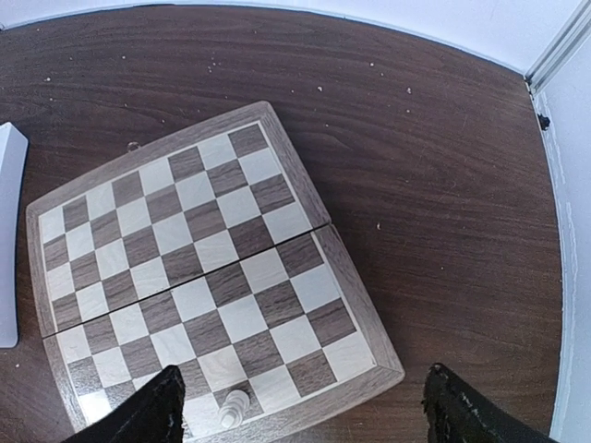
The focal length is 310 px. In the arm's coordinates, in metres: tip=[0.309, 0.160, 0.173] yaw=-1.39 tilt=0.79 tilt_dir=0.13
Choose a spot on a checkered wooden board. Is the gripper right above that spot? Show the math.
Checkered wooden board: pixel (265, 327)
Spot straight below the gripper: (296, 359)
Offset right in the image ≈ -0.023 m
Offset up in the image ≈ 0.026 m
Image right, in the arm's axes = (cos(yaw), sin(yaw)) = (cos(-1.39), sin(-1.39)) = (0.180, -0.984)
Image up, in the arm's axes = (-sin(yaw), cos(yaw)) = (0.984, 0.180)
Move = offset right · image right + offset up · image up = -0.023 · (0.180, -0.984) + 0.026 · (0.984, 0.180) = (0.021, 0.027) m
Goal = tip + move = (0.309, 0.160) + (0.021, 0.027) = (0.330, 0.187) m
Length of the move = √(0.021² + 0.027²) = 0.034 m
Lined up (within 0.02 m)? 0.034 ≥ 0.02, so no
